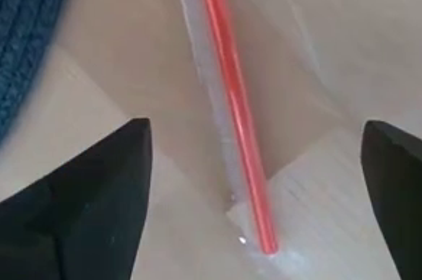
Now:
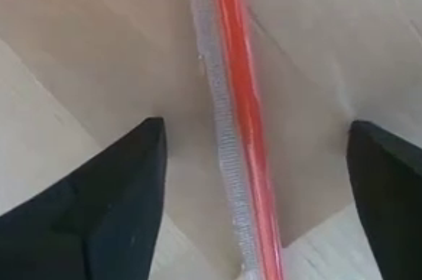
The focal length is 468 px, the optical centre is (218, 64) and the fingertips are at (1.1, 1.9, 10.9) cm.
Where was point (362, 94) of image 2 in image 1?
[323, 38]
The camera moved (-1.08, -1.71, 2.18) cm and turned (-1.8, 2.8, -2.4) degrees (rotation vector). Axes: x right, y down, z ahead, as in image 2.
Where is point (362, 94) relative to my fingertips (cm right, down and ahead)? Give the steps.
In image 1: (323, 38)
Lens distortion: small
Corrected for the turn = (323, 38) rotated by (1.8, -2.8, 2.4) degrees = (301, 27)
Shift in y = 27 - 94 = -67 px
Pixels from centre = 27 - 64 = -37 px
Depth = (focal length · move down - pixels from centre · move ahead) / shift = (468 · (-1.71) - (-37) · 2.18) / (-67) = (-800.28 - (-80.66)) / (-67) = -719.62 / (-67) = 10.7 cm
Right of the camera = (x - centre x) · depth / focal length = (362 - 218) · 10.7 / 468 = 3.3 cm
Down from the camera = (y - centre y) · depth / focal length = (94 - 64) · 10.7 / 468 = 0.7 cm
Offset = (right, down, depth) - fingertips = (3.3, 0.7, 10.7) - (1.1, 1.9, 10.9) = (2.2, -1.2, -0.2) cm
Is that point where the fingertips would close? maybe
